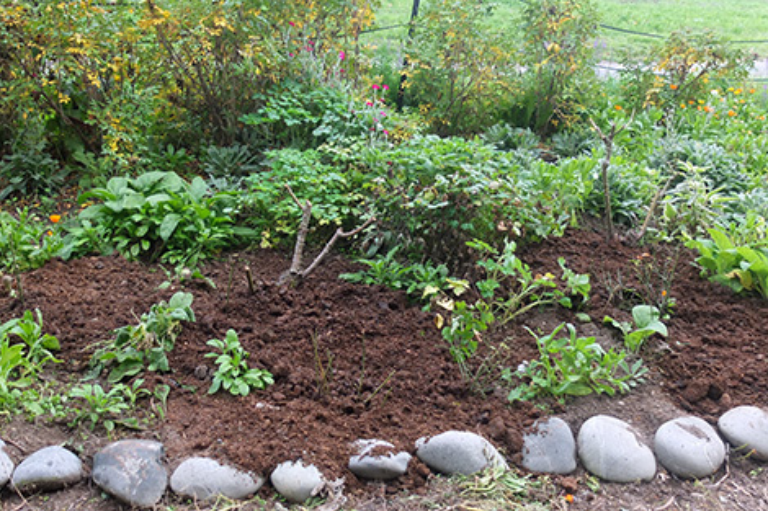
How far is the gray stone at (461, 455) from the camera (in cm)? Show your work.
Endpoints: (415, 453), (500, 453)
Actual span ≈ 32.3 cm
Span in the image = 500 - 415 = 85 px
Focal length ≈ 680 px
Distance = focal length * actual span / span in the image = 680 * 32.3 / 85 = 258.4 cm
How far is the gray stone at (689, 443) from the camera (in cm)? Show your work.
Endpoints: (652, 447), (726, 447)
Actual span ≈ 28.9 cm
Span in the image = 726 - 652 = 74 px
Distance = focal length * actual span / span in the image = 680 * 28.9 / 74 = 265.6 cm
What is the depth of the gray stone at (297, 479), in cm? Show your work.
Endpoints: (270, 480), (325, 480)
Actual span ≈ 20.2 cm
Span in the image = 325 - 270 = 55 px
Distance = focal length * actual span / span in the image = 680 * 20.2 / 55 = 249.7 cm
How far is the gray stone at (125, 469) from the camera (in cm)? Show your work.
Endpoints: (91, 474), (168, 474)
Actual span ≈ 28.4 cm
Span in the image = 168 - 91 = 77 px
Distance = focal length * actual span / span in the image = 680 * 28.4 / 77 = 250.8 cm
